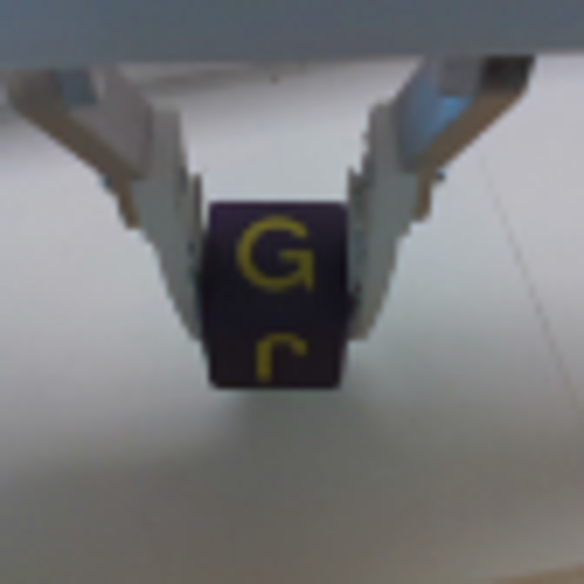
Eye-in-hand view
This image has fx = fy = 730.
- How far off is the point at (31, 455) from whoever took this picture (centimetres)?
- 21.6 cm.
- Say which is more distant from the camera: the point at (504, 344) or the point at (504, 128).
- The point at (504, 128).
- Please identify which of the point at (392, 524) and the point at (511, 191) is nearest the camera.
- The point at (392, 524).
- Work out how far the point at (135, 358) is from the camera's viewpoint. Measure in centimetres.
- 23.1 cm.
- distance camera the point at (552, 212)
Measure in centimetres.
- 25.2 cm.
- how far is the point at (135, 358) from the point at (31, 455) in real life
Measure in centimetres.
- 4.1 cm.
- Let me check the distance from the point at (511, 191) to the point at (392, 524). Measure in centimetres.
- 12.4 cm.
